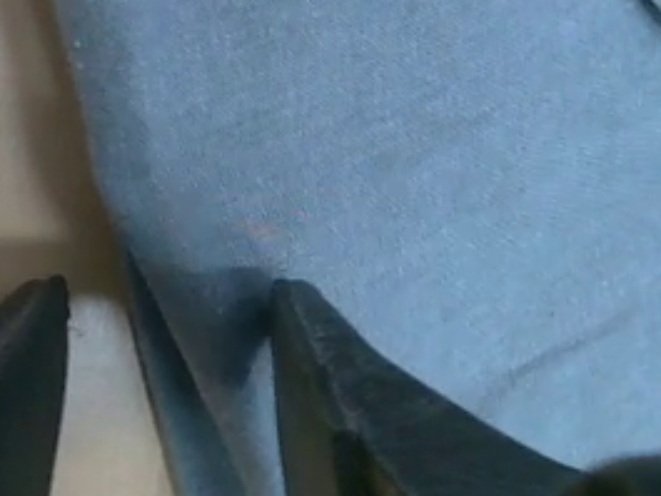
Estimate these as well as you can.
Q: dist the surface at (225, 317) to the surface at (632, 23)? Answer in a sentence.
A: A string stretched from the surface at (225, 317) to the surface at (632, 23) would measure 8.7 centimetres.
Q: Which is at a greater distance from the camera, the surface at (360, 128) or the surface at (632, 23)? Answer in a sentence.
A: In terms of distance to the camera, between the surface at (360, 128) and the surface at (632, 23) the larger belongs to the surface at (632, 23).
Q: Which one's further back, the surface at (225, 317) or the surface at (505, 350)? Answer in a sentence.
A: Of the surface at (225, 317) and the surface at (505, 350), the one farther from the camera is the surface at (505, 350).
